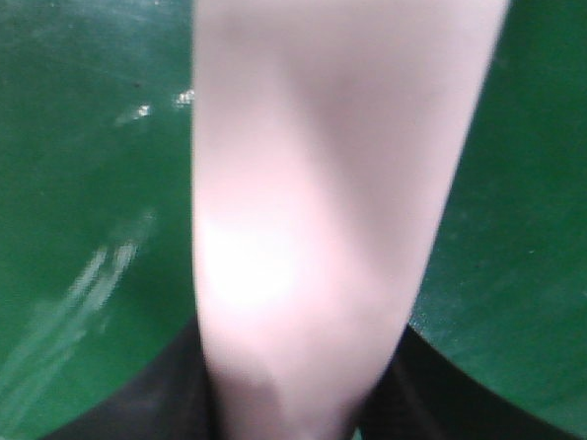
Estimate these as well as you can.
Question: How far from the camera would you say the spot at (256, 64) is? Use metres. Answer in JSON.
Answer: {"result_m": 0.071}

Question: How far from the camera would you say the spot at (244, 131) is? Use metres. Answer in JSON.
Answer: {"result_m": 0.076}

Question: How far from the camera would you say the spot at (389, 231) is? Use metres. Answer in JSON.
Answer: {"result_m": 0.081}

Question: How far from the camera would you say the spot at (534, 66) is? Use metres. Answer in JSON.
Answer: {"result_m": 0.123}

Question: How far from the camera would you say the spot at (520, 349) is? Use metres. Answer in JSON.
Answer: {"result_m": 0.168}

Question: How far from the camera would you say the spot at (256, 372) is? Use metres. Answer in JSON.
Answer: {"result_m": 0.092}

